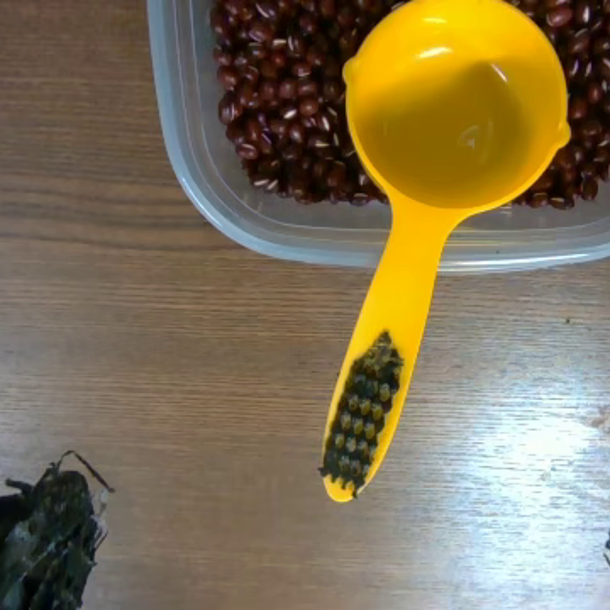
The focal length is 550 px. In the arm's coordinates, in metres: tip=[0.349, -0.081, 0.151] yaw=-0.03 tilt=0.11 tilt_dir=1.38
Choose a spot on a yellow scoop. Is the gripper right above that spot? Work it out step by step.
Yellow scoop: pixel (454, 78)
Going straight down, the gripper lands at: (358, 346)
Gap right in the image: about 0.029 m
Gap up in the image: about 0.075 m
Image right, in the arm's axes = (cos(yaw), sin(yaw)) = (cos(-0.03), sin(-0.03)) = (1.000, -0.030)
Image up, in the arm's axes = (-sin(yaw), cos(yaw)) = (0.030, 1.000)
Move = gap right * image right + gap up * image up = 0.029 * (1.000, -0.030) + 0.075 * (0.030, 1.000) = (0.031, 0.074) m
New position = tip + move = (0.349, -0.081) + (0.031, 0.074) = (0.380, -0.007) m
Distance to move = sqrt(0.031^2 + 0.074^2) = 0.080 m
Lined up (within 0.02 m)? 0.080 >= 0.02, so no
